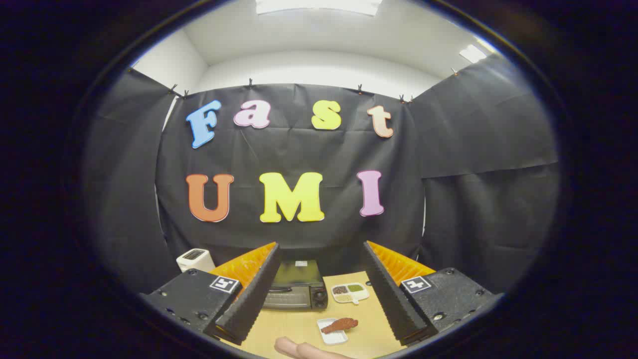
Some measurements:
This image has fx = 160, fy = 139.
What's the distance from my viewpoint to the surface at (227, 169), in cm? I'd say 79.8 cm.
